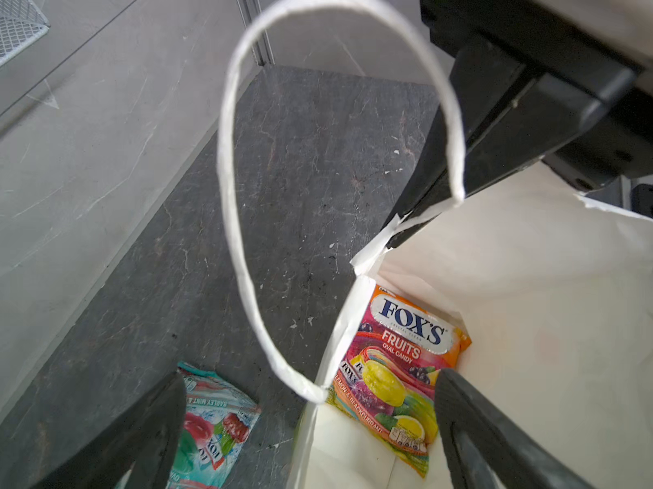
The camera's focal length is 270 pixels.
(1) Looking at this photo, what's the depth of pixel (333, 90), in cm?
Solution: 58.9
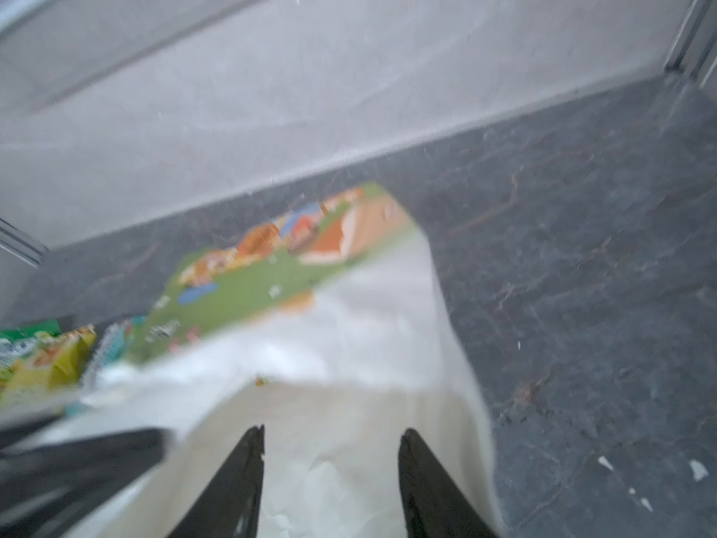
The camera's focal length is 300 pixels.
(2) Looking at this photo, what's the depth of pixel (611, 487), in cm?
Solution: 21.5
